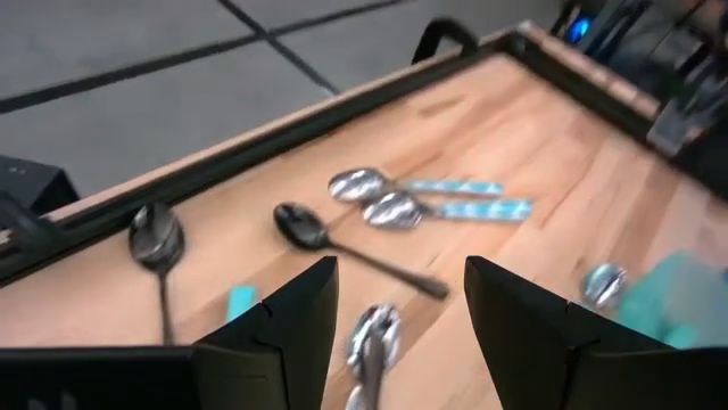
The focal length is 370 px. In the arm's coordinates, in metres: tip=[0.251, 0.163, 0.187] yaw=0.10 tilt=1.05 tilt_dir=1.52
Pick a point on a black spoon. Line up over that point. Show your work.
Black spoon: at (299, 223)
Spot straight below the gripper: (314, 407)
Error right in the image ≈ -0.027 m
Error up in the image ≈ 0.137 m
Image right, in the arm's axes = (cos(yaw), sin(yaw)) = (cos(0.10), sin(0.10)) = (0.995, 0.100)
Image up, in the arm's axes = (-sin(yaw), cos(yaw)) = (-0.100, 0.995)
Move = error right × image right + error up × image up = -0.027 × (0.995, 0.100) + 0.137 × (-0.100, 0.995) = (-0.041, 0.134) m
Target = tip + move = (0.251, 0.163) + (-0.041, 0.134) = (0.210, 0.297) m
Length of the move = √((-0.041)² + 0.134²) = 0.140 m
Lined up before moving (within 0.02 m)? 0.140 ≥ 0.02, so no
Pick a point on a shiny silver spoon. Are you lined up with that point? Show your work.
Shiny silver spoon: at (393, 211)
Spot straight below the gripper: (314, 407)
Error right in the image ≈ 0.061 m
Error up in the image ≈ 0.176 m
Image right, in the arm's axes = (cos(yaw), sin(yaw)) = (cos(0.10), sin(0.10)) = (0.995, 0.100)
Image up, in the arm's axes = (-sin(yaw), cos(yaw)) = (-0.100, 0.995)
Move = error right × image right + error up × image up = 0.061 × (0.995, 0.100) + 0.176 × (-0.100, 0.995) = (0.043, 0.181) m
Target = tip + move = (0.251, 0.163) + (0.043, 0.181) = (0.294, 0.344) m
Length of the move = √(0.043² + 0.181²) = 0.186 m
Lined up (within 0.02 m)? 0.186 ≥ 0.02, so no
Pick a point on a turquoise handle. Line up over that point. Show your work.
Turquoise handle: at (498, 211)
Spot straight below the gripper: (314, 407)
Error right in the image ≈ 0.185 m
Error up in the image ≈ 0.202 m
Image right, in the arm's axes = (cos(yaw), sin(yaw)) = (cos(0.10), sin(0.10)) = (0.995, 0.100)
Image up, in the arm's axes = (-sin(yaw), cos(yaw)) = (-0.100, 0.995)
Move = error right × image right + error up × image up = 0.185 × (0.995, 0.100) + 0.202 × (-0.100, 0.995) = (0.164, 0.219) m
Target = tip + move = (0.251, 0.163) + (0.164, 0.219) = (0.415, 0.382) m
Length of the move = √(0.164² + 0.219²) = 0.274 m
Lined up before moving (within 0.02 m)? 0.274 ≥ 0.02, so no
